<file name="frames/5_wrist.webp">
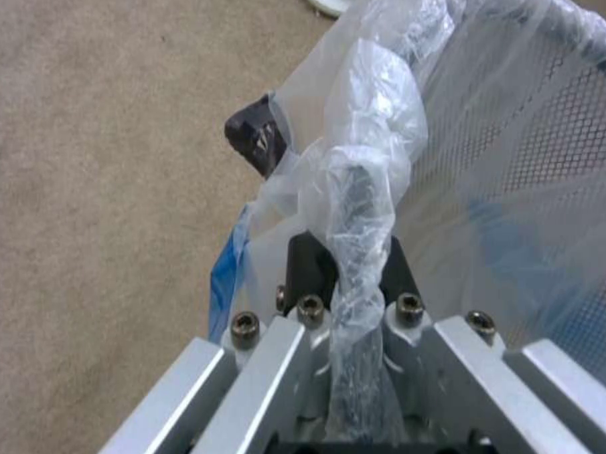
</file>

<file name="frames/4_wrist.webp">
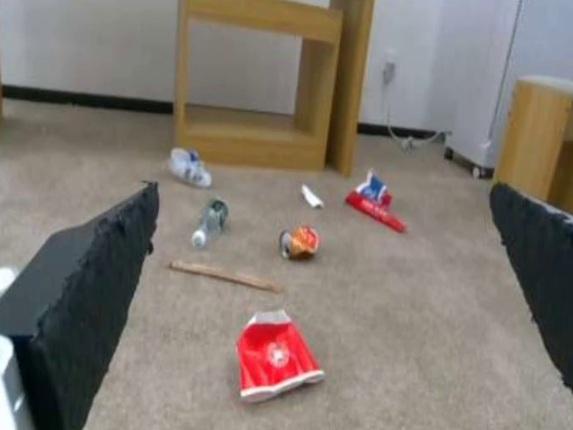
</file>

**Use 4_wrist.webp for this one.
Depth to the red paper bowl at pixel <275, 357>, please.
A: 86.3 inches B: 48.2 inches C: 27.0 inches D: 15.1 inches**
C

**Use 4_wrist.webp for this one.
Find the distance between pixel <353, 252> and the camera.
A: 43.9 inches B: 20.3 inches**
A

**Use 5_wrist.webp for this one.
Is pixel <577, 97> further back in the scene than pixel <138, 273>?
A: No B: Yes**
A

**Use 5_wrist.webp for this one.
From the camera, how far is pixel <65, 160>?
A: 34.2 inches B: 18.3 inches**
B

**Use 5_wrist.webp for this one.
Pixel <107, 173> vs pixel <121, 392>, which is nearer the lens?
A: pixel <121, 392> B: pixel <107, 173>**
A

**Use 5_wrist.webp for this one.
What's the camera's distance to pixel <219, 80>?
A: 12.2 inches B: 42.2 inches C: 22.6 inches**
C

